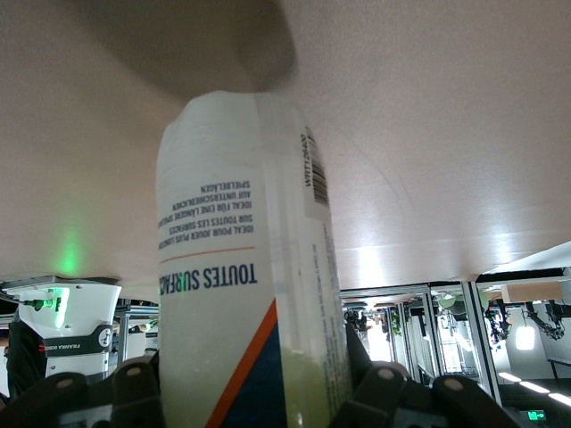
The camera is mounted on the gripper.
Between the spot at pixel (88, 347) and the spot at pixel (478, 308), the one more in the foreground is the spot at pixel (88, 347).
The spot at pixel (29, 78) appears at a camera distance of 158 mm.
Measured from the camera, the spot at pixel (477, 243) is 614 mm away.
Ranking the spot at pixel (466, 201) and the spot at pixel (52, 314) by depth, the farther comes out as the spot at pixel (52, 314).
